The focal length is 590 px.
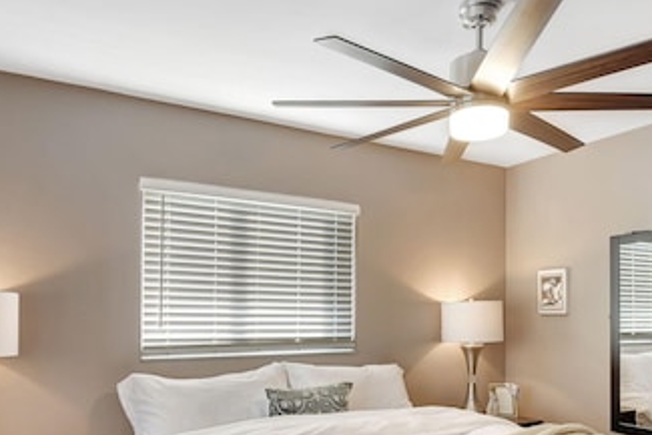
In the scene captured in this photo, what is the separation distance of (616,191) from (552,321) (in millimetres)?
1023

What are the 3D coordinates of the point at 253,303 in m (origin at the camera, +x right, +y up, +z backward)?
(-0.44, -0.54, -3.64)

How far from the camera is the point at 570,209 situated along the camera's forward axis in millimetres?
4278

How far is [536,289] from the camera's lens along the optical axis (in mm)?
4428

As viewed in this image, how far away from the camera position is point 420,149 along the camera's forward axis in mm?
4401

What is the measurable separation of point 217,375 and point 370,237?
55.9 inches

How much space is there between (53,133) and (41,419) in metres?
1.46

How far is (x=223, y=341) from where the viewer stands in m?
3.49

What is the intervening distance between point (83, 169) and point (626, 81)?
289 centimetres

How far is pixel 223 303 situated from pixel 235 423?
89 centimetres

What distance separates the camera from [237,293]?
360 centimetres

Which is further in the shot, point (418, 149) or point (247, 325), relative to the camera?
point (418, 149)

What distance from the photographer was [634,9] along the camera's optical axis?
7.91ft

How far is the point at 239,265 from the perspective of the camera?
363 centimetres

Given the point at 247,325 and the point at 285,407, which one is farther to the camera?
the point at 247,325

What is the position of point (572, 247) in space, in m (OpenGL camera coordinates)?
(1.77, -0.23, -4.21)

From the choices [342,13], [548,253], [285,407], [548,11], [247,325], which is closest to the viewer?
[548,11]

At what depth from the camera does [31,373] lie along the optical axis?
9.61 ft

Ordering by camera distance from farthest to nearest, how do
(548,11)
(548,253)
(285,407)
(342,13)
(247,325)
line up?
(548,253)
(247,325)
(285,407)
(342,13)
(548,11)

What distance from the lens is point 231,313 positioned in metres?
3.55

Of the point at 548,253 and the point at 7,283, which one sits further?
the point at 548,253

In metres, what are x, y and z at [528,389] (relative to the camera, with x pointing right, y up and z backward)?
(1.55, -1.33, -4.37)

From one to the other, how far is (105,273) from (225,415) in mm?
1005
